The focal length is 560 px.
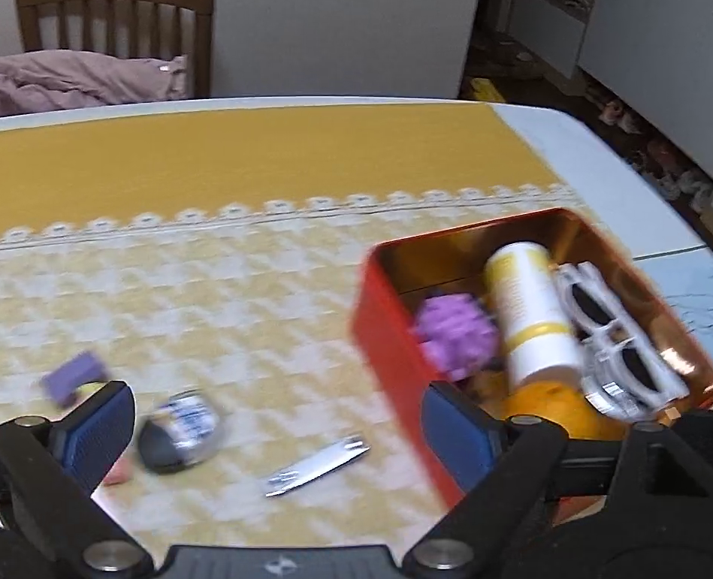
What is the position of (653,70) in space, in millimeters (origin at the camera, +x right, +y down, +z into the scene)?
(1303, -894, 2036)

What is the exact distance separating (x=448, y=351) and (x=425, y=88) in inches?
48.87

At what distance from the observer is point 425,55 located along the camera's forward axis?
52.87 inches

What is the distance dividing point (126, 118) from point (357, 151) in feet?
0.770

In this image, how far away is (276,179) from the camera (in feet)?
1.550

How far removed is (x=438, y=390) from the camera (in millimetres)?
139

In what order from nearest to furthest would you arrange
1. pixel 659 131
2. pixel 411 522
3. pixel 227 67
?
pixel 411 522 → pixel 227 67 → pixel 659 131

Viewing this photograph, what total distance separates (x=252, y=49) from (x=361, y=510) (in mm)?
1136

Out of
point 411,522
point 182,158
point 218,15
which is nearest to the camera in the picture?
point 411,522

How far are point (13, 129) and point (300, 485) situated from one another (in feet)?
1.496

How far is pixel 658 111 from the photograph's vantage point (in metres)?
2.073

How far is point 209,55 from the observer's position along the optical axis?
37.48 inches

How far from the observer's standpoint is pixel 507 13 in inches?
112.16

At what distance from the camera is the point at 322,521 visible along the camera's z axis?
0.275m

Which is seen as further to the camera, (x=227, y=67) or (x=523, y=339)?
(x=227, y=67)

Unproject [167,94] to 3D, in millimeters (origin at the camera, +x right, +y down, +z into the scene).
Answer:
(-306, -321, 847)

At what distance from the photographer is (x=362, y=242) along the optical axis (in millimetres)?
431

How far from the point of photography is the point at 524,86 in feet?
8.391

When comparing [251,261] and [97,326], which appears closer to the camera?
[97,326]

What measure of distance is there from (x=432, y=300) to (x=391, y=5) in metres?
1.111

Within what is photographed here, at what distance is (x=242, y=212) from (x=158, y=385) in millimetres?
170

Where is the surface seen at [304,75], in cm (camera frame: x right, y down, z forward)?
(-11.5, -50.9, 127.0)

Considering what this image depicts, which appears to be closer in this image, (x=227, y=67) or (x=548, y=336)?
(x=548, y=336)
